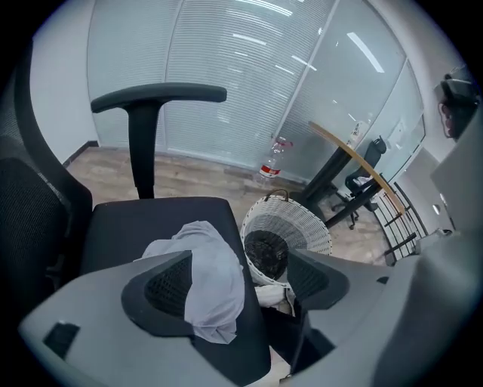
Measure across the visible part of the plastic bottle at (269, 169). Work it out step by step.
True span ≈ 50.7 cm
Edge pixels: (260, 186), (286, 140)
Apparent span = √((286 - 260)² + (186 - 140)²) = 53 px
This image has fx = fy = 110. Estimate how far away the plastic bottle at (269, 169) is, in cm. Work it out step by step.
Distance = focal length × true span / apparent span = 110 × 50.7 / 53 = 105.2 cm
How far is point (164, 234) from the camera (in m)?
0.241
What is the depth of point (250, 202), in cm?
102.3
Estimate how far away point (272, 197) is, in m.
0.514
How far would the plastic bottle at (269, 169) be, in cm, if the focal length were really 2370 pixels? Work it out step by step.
Distance = focal length × true span / apparent span = 2370 × 50.7 / 53 = 2267.2 cm
